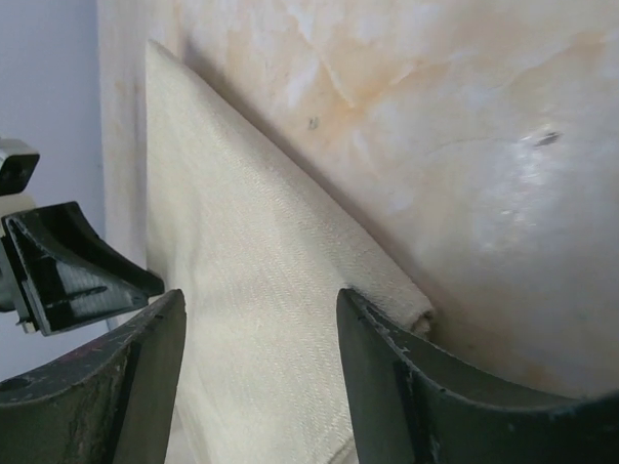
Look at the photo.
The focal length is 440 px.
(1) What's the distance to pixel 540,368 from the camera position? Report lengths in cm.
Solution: 9.9 centimeters
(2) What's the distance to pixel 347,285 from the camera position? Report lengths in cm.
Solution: 14.6 centimeters
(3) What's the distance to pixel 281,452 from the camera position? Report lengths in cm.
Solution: 20.3 centimeters
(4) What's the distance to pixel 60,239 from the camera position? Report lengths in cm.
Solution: 34.7 centimeters
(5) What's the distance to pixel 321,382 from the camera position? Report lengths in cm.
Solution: 16.9 centimeters
